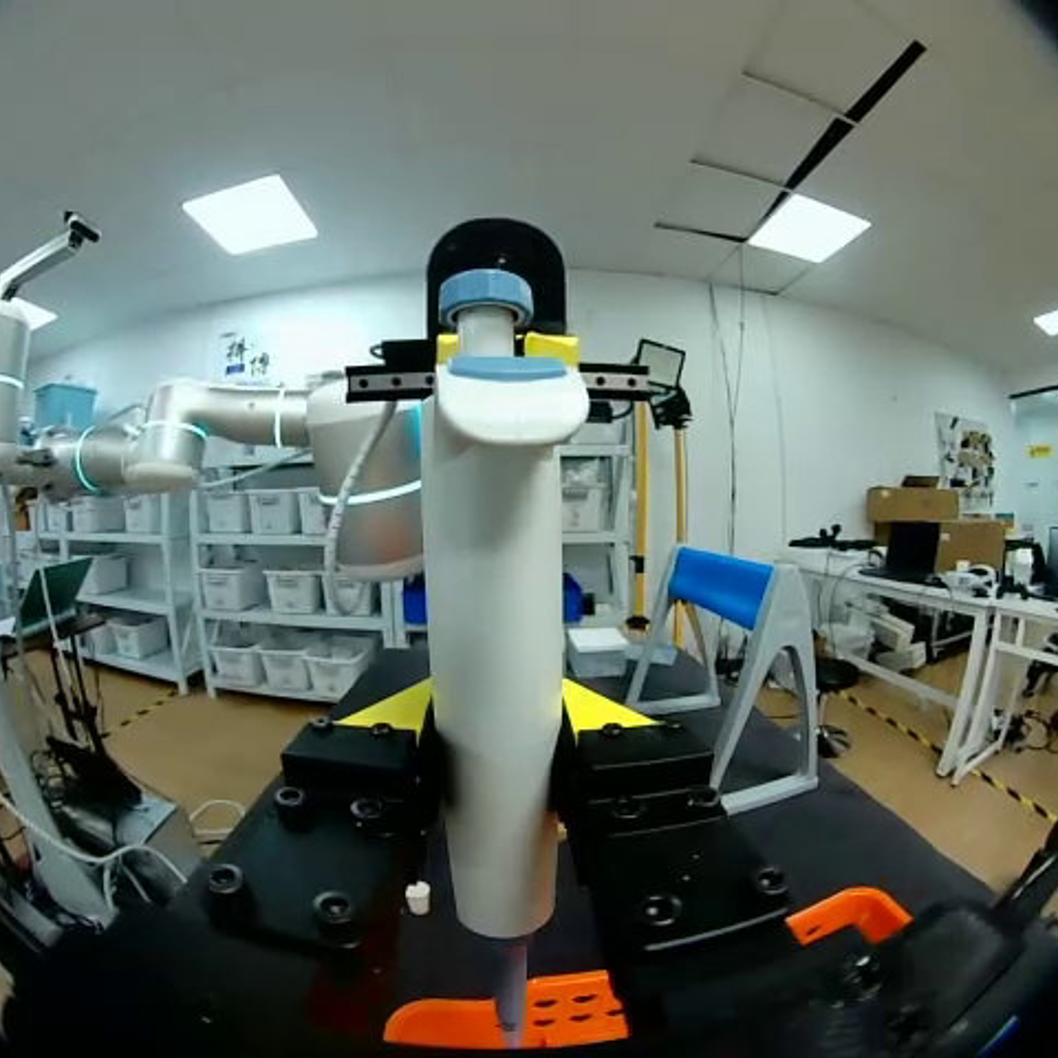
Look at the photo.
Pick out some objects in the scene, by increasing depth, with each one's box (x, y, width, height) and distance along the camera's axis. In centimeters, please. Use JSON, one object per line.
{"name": "small white cap", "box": [406, 882, 24, 33], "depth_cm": 27.1}
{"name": "white desk", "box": [782, 549, 214, 227], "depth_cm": 190.4}
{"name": "white storage bin", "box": [304, 637, 71, 62], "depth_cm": 213.8}
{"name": "white storage bin", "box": [123, 496, 40, 37], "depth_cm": 216.2}
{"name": "white storage bin", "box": [260, 630, 60, 62], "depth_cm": 216.3}
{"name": "white storage bin", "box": [298, 489, 30, 47], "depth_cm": 216.4}
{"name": "white storage bin", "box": [562, 487, 42, 44], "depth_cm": 217.5}
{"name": "white storage bin", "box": [198, 564, 64, 47], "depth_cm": 218.3}
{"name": "white storage bin", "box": [247, 489, 53, 47], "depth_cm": 219.6}
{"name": "white storage bin", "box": [264, 571, 58, 44], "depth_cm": 222.6}
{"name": "white storage bin", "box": [205, 494, 46, 39], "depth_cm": 224.6}
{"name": "white storage bin", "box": [110, 617, 58, 42], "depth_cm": 229.7}
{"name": "white storage bin", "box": [82, 555, 46, 40], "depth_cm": 235.0}

